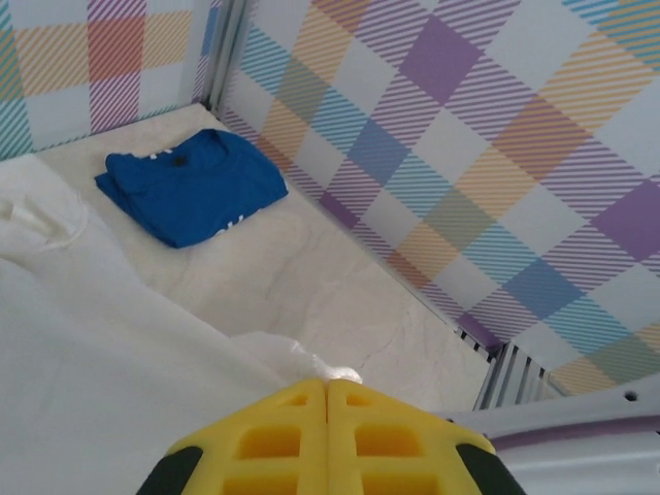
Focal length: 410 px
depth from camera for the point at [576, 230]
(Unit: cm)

About 57.6 cm.

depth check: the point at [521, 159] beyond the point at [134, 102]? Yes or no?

No

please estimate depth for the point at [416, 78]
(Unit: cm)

Depth: 59.4 cm.

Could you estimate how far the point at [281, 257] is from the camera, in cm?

Around 62.4 cm.

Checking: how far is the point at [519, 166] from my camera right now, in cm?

Estimated at 57.7 cm.

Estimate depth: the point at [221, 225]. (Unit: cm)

Depth: 58.8 cm.

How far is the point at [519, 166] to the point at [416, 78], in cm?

Roughly 19.7 cm in a straight line.

